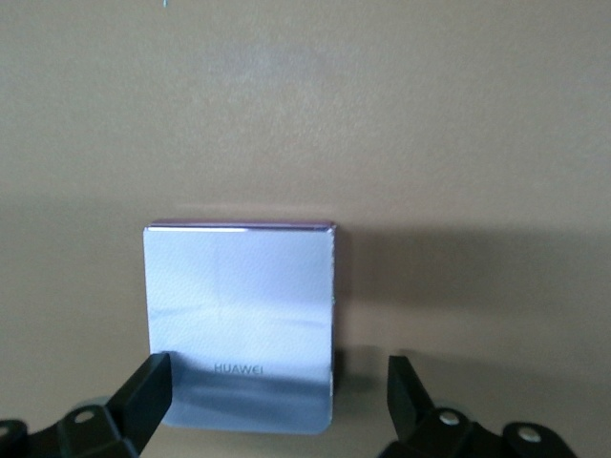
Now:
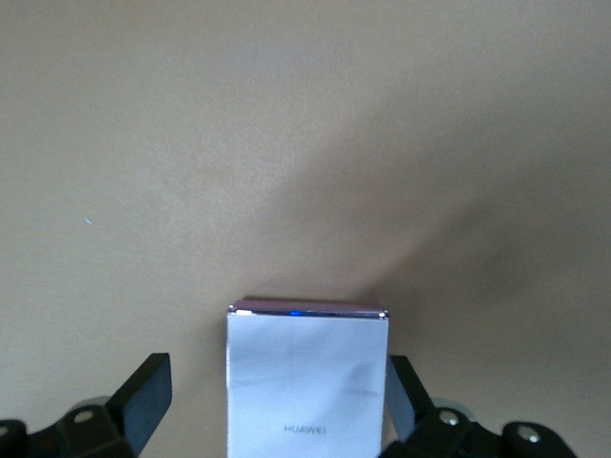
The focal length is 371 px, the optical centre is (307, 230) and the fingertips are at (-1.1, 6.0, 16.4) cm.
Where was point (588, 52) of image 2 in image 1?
out of view
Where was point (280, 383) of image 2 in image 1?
[206, 312]
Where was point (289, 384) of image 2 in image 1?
[217, 313]
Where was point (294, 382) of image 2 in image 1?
[222, 310]
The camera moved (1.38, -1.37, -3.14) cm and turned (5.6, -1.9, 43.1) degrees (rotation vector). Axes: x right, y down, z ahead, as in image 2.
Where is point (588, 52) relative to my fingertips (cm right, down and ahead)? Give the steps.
Match in image 1: out of view, so can't triangulate
Depth ≈ 16.2 cm
Right of the camera ≈ 12.4 cm
Down from the camera ≈ -7.9 cm
Offset = (right, down, depth) - fingertips = (12.4, -7.9, 16.2) - (-1.1, 6.0, 16.4) = (13.5, -13.9, -0.2) cm
Between the fingers? no
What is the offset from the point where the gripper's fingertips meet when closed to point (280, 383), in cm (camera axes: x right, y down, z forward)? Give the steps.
Match in image 1: (206, 312)
Lens distortion: small
Without the rotation = (206, 312) rotated by (-5.6, 1.9, -43.1) degrees = (313, 392)
Disparity in x = 313 - 280 = 33 px
Pixels from centre = 313 - 307 = 6 px
Depth = (focal length · move right - pixels from centre · move ahead) / disparity = (371 · 1.38 - 6 · (-3.14)) / 33 = (511.98 - (-18.84)) / 33 = 530.82 / 33 = 16.1 cm
Right of the camera = (x - centre x) · depth / focal length = (280 - 307) · 16.1 / 371 = -1.2 cm
Down from the camera = (y - centre y) · depth / focal length = (383 - 230) · 16.1 / 371 = 6.6 cm
Offset = (right, down, depth) - fingertips = (-1.2, 6.6, 16.1) - (-1.1, 6.0, 16.4) = (-0.1, 0.6, -0.3) cm
Between the fingers? yes
